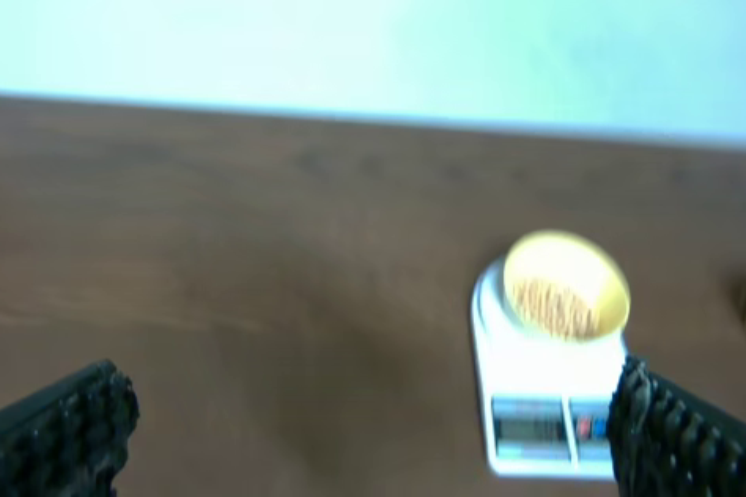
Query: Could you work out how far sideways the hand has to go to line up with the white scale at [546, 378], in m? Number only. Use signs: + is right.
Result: 0.158
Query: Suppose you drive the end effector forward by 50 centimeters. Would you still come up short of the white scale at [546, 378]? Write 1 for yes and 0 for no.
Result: 0
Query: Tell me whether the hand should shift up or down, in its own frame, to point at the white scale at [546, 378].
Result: down
